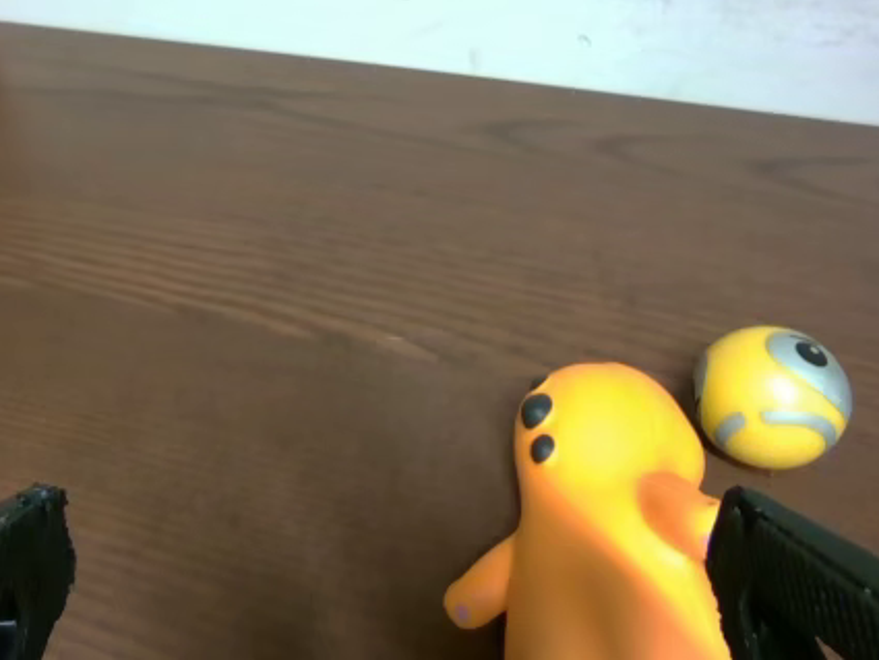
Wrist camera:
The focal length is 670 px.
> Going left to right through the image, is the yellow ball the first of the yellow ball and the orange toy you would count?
No.
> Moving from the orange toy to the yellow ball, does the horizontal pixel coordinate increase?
Yes.
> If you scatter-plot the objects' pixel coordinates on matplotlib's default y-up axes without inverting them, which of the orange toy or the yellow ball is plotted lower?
The yellow ball.
